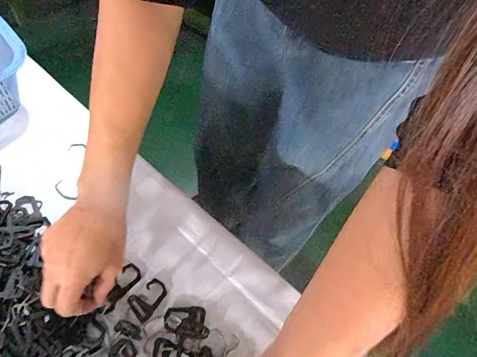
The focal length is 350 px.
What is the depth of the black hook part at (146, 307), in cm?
38.3
